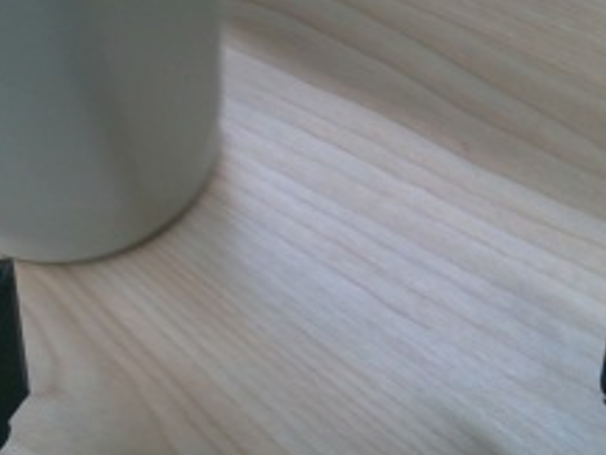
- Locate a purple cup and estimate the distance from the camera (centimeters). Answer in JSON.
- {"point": null, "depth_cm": null}
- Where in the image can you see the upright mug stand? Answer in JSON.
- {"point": null}
- Okay, the point at (431, 353) versus the cup at (15, 51): which one's closer to the camera? Answer in JSON.
- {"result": "cup at (15, 51)"}
